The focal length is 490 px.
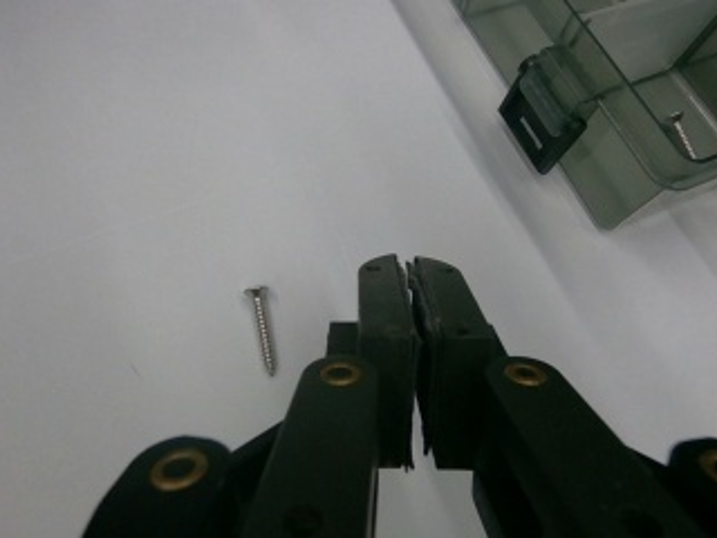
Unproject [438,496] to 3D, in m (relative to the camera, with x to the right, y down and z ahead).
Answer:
(0.020, 0.059, 0.125)

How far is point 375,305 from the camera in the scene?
0.09 meters

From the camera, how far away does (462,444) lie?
0.08 metres

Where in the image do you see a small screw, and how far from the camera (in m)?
(261, 328), 0.137 m

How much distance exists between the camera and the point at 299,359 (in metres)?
0.14

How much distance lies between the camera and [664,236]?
0.503 ft

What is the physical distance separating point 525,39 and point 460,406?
4.78 inches

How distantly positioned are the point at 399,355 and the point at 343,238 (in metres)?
0.08

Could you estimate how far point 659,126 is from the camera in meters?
0.12

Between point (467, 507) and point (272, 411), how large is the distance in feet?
0.18

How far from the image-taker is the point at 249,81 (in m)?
0.17

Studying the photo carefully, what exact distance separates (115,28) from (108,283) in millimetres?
97

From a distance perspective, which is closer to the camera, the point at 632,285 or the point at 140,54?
the point at 632,285

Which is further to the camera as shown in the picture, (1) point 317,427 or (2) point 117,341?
(2) point 117,341

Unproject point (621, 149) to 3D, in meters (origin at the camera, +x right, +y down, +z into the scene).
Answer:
(0.070, -0.032, 0.127)

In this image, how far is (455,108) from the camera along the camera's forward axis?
6.58 inches

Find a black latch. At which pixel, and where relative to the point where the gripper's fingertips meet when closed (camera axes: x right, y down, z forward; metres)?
(538,115), offset (0.043, -0.051, 0.029)

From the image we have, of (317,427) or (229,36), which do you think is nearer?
(317,427)

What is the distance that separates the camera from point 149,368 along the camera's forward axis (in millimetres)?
133
